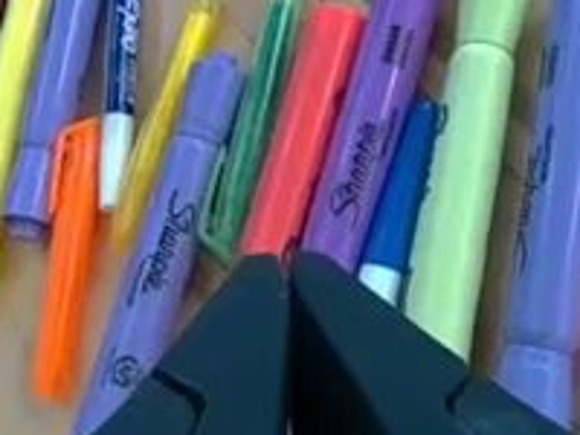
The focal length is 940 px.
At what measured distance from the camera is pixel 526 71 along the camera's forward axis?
24.9 centimetres

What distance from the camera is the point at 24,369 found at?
0.288 metres

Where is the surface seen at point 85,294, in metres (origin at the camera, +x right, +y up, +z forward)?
(-0.062, -0.023, 0.284)

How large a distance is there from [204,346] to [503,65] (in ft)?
0.577

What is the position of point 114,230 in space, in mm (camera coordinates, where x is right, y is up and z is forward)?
(-53, -4, 281)

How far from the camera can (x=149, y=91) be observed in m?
0.299

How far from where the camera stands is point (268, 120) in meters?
0.269

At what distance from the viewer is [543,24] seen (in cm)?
25.1

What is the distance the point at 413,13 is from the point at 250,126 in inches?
2.16

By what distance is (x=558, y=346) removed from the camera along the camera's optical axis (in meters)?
0.213

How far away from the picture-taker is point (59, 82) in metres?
0.299

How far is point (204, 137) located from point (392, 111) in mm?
56

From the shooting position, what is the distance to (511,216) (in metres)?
0.238

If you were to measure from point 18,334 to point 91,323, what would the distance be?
28 mm

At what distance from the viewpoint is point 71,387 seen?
0.278 metres

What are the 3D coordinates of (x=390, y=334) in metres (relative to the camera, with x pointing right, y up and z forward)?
(0.008, -0.010, 0.084)

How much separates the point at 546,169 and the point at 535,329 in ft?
0.122
